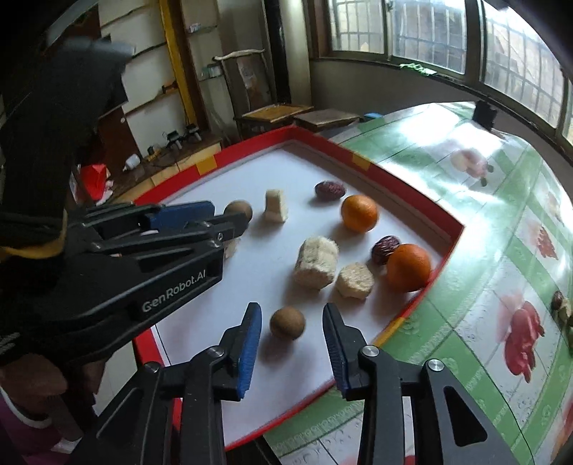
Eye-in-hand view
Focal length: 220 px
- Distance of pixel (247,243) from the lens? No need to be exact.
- approx. 186 millimetres
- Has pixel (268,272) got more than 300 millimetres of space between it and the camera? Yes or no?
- no
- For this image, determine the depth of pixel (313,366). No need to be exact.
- approx. 125 millimetres
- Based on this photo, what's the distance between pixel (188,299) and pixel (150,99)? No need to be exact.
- approx. 1991 millimetres
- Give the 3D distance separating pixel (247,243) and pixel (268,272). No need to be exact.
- approx. 36 millimetres
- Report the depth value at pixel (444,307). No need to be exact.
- approx. 142 millimetres
